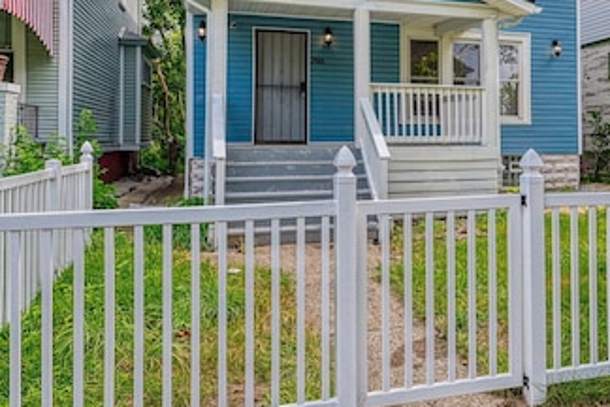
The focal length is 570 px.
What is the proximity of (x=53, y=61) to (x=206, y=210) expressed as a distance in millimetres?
8231

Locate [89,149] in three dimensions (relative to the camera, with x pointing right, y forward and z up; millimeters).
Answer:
(-2002, 5751, 543)

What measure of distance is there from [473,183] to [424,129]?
1.18m

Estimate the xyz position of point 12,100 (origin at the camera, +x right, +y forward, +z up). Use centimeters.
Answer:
(-314, 667, 116)

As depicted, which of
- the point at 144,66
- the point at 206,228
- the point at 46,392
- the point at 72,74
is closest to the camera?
the point at 46,392

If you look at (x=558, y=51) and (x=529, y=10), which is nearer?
(x=529, y=10)

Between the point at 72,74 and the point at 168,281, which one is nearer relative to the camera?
the point at 168,281

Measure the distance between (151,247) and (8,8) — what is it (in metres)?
4.37

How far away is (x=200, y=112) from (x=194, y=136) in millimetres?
422

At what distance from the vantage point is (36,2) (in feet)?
29.0

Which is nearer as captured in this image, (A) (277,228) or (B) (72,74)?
(A) (277,228)

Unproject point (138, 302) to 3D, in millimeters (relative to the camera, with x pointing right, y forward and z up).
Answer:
(-676, 2596, -394)

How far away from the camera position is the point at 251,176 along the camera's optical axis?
316 inches

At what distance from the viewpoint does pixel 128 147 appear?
45.2 feet

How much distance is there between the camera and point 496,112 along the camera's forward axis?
8.49m

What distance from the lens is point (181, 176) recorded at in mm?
15367

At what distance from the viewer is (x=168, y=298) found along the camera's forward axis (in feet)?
8.74

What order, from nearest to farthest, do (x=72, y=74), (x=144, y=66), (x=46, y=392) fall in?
(x=46, y=392)
(x=72, y=74)
(x=144, y=66)

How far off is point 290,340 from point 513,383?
1.45 metres

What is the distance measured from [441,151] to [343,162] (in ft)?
18.9

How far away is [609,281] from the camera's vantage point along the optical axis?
2837 mm

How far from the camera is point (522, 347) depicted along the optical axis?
2.99 m

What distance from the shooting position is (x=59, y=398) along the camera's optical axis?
320 centimetres
